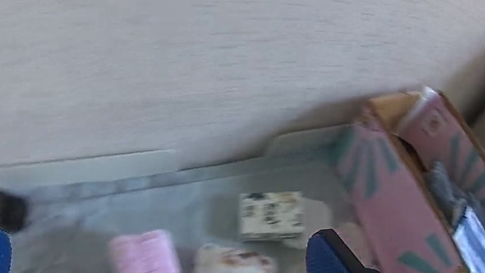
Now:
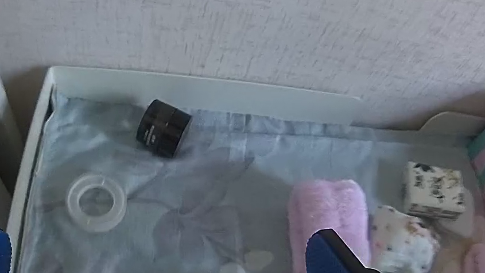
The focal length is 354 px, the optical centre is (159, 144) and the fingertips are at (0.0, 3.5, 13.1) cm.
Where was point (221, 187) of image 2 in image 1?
[57, 248]
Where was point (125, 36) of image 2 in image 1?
out of view
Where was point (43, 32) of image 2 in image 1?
out of view
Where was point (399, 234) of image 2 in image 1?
[216, 268]
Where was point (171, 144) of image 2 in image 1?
[15, 220]
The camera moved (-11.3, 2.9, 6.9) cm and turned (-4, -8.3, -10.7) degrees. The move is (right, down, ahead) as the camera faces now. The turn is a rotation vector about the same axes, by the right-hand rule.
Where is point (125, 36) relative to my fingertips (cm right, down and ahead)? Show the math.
Same point in image 1: out of view, so can't triangulate
Depth by eye ≈ 24.6 cm
Right of the camera ≈ -2.5 cm
Down from the camera ≈ -7.7 cm
Offset = (right, down, depth) - fingertips = (-2.5, -7.7, 24.6) - (0.0, 3.5, 13.1) = (-2.5, -11.2, 11.5) cm
Between the fingers? no
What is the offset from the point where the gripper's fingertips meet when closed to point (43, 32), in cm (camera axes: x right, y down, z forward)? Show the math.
Same point in image 1: out of view, so can't triangulate
Depth by eye ≈ 23.8 cm
Right of the camera ≈ -8.4 cm
Down from the camera ≈ -8.1 cm
Offset = (right, down, depth) - fingertips = (-8.4, -8.1, 23.8) - (0.0, 3.5, 13.1) = (-8.4, -11.6, 10.7) cm
Between the fingers? no
